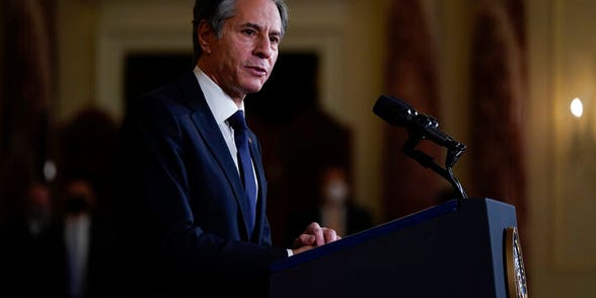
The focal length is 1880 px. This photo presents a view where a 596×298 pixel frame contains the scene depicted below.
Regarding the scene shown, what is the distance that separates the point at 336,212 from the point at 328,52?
123 inches

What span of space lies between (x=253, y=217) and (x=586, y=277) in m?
11.7

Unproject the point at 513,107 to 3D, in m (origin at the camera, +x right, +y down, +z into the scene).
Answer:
(1.84, -0.35, 16.12)

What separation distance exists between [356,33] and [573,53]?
2.54 metres

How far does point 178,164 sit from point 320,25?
14061 millimetres

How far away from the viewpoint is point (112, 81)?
61.9 ft

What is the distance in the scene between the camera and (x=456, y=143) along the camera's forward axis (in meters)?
3.76

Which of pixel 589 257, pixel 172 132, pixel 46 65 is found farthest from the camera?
pixel 46 65

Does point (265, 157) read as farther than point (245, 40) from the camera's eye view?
Yes

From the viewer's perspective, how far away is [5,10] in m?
18.3

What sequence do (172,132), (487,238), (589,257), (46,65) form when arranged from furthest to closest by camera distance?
(46,65) → (589,257) → (172,132) → (487,238)

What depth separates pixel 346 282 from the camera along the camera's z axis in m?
3.53

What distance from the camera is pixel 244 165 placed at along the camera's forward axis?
170 inches

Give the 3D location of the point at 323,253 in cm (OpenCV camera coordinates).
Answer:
(5, 20, 357)

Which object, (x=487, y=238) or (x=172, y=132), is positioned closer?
(x=487, y=238)

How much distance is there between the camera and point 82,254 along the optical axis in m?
15.0

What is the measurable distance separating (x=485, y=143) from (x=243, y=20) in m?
12.1

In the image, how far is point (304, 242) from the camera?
3961 millimetres

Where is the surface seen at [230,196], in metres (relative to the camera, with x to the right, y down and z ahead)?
(-0.15, 0.10, 4.09)

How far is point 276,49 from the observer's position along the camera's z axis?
4441 mm

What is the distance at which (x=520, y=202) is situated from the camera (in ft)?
52.4

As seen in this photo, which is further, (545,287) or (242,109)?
(545,287)

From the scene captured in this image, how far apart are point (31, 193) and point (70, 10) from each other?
2.82 m
